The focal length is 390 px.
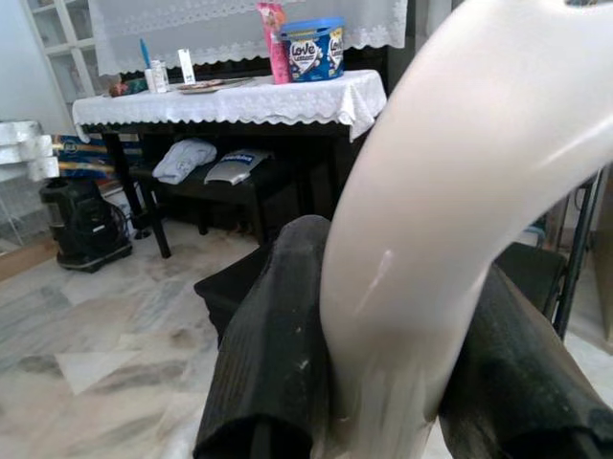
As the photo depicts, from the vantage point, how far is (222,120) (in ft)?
4.171

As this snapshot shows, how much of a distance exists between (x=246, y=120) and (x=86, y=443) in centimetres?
97.9

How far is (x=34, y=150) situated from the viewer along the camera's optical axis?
1625mm

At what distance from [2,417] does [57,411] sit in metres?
0.149

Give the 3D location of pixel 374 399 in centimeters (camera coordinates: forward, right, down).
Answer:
(6.2, 1.2, 3.0)

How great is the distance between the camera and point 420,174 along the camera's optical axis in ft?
0.207

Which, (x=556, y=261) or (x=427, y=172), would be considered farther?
(x=556, y=261)

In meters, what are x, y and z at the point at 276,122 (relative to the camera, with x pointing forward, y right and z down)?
(1.171, -0.085, -0.298)

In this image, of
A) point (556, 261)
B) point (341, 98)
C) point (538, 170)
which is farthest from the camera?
point (341, 98)

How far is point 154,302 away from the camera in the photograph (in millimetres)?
1398

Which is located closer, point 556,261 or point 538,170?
point 538,170

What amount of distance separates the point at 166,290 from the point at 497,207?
152.9 centimetres

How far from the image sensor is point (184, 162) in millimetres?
1374

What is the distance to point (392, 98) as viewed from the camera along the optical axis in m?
0.070

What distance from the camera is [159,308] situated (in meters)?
1.360

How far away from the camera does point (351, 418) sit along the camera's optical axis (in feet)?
0.215

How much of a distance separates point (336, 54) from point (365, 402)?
46.06 inches

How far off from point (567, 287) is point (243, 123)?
0.983 m

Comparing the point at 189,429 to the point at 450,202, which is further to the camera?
the point at 189,429

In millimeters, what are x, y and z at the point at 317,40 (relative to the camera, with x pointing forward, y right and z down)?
(1073, 38, -505)

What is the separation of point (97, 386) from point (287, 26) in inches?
45.71

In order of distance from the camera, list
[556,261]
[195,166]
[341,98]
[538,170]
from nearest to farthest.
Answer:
[538,170] → [556,261] → [341,98] → [195,166]

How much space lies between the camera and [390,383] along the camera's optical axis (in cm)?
6.0
